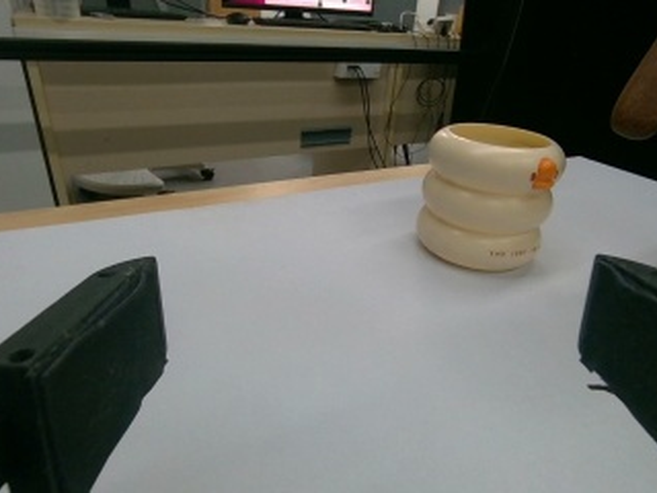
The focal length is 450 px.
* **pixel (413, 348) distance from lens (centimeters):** 26.9
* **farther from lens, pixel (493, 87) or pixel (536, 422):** pixel (493, 87)
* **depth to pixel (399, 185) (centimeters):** 52.9
